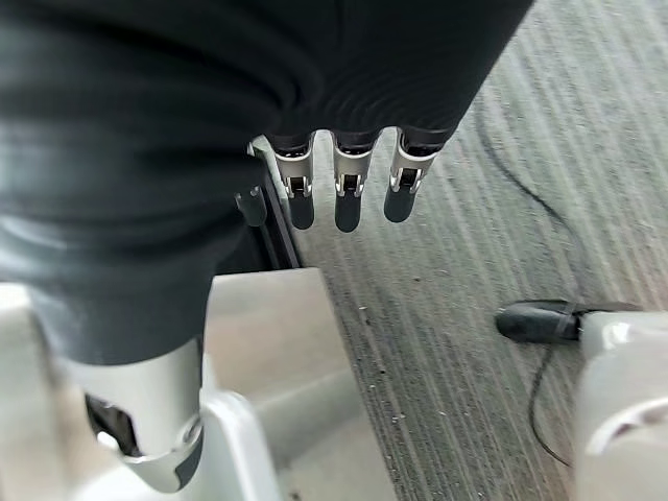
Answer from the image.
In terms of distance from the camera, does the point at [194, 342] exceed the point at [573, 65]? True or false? false
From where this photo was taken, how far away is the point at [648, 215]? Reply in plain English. It's 0.482 m away.
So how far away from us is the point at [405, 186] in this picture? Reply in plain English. Its depth is about 0.160 m.
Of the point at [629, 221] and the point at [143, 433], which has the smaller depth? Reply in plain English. the point at [143, 433]
